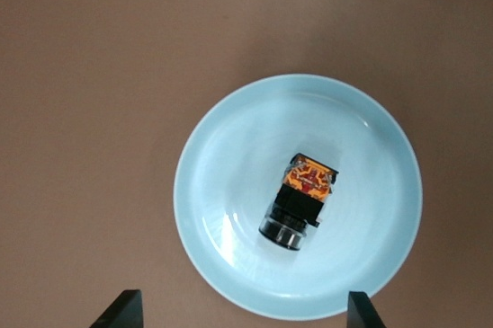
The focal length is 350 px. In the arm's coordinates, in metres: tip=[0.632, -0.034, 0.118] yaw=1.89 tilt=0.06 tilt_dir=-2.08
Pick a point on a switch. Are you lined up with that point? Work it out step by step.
Switch: pixel (300, 199)
Where the gripper would land: (260, 250)
Error right in the image ≈ 0.031 m
Error up in the image ≈ 0.043 m
Image right, in the arm's axes = (cos(yaw), sin(yaw)) = (cos(1.89), sin(1.89)) = (-0.314, 0.949)
Image up, in the arm's axes = (-sin(yaw), cos(yaw)) = (-0.949, -0.314)
Move = error right × image right + error up × image up = 0.031 × (-0.314, 0.949) + 0.043 × (-0.949, -0.314) = (-0.051, 0.016) m
New position = tip + move = (0.632, -0.034) + (-0.051, 0.016) = (0.581, -0.018) m
Length of the move = √((-0.051)² + 0.016²) = 0.053 m
Lined up (within 0.02 m)? 0.053 ≥ 0.02, so no
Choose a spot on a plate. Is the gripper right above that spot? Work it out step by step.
Plate: pixel (237, 229)
Where the gripper would land: (260, 250)
Error right in the image ≈ -0.017 m
Error up in the image ≈ 0.017 m
Image right, in the arm's axes = (cos(yaw), sin(yaw)) = (cos(1.89), sin(1.89)) = (-0.314, 0.949)
Image up, in the arm's axes = (-sin(yaw), cos(yaw)) = (-0.949, -0.314)
Move = error right × image right + error up × image up = -0.017 × (-0.314, 0.949) + 0.017 × (-0.949, -0.314) = (-0.011, -0.021) m
New position = tip + move = (0.632, -0.034) + (-0.011, -0.021) = (0.621, -0.055) m
Length of the move = √((-0.011)² + (-0.021)²) = 0.024 m
Lined up (within 0.02 m)? 0.024 ≥ 0.02, so no
